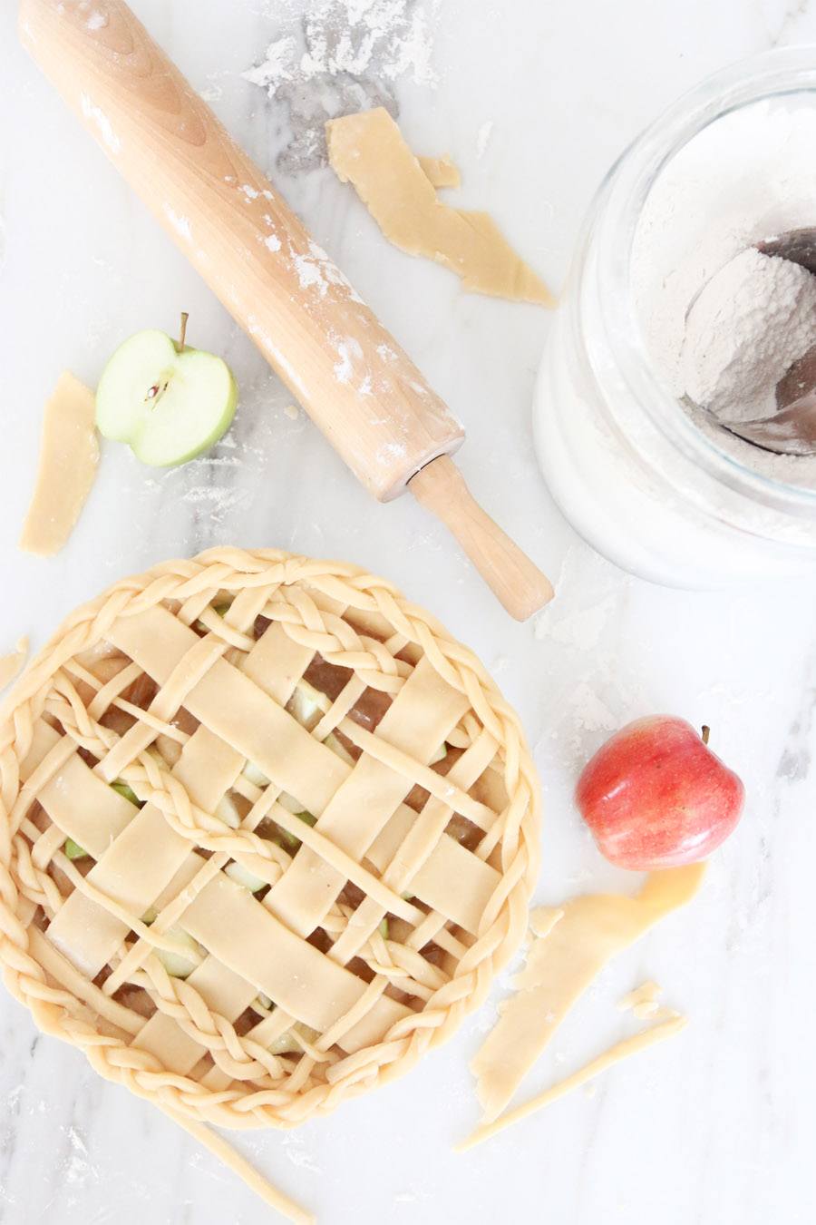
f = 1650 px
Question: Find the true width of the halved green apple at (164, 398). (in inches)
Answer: About 2.6 in across.

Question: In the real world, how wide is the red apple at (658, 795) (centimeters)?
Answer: Approximately 7.9 cm.

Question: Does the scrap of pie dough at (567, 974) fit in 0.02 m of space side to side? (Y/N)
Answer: N

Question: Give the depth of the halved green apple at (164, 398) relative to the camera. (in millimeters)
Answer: Its depth is about 792 mm.

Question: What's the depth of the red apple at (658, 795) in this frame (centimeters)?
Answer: The red apple at (658, 795) sits about 77.2 cm away.

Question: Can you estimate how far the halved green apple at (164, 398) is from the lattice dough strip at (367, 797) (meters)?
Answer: About 0.217 m, straight-line.

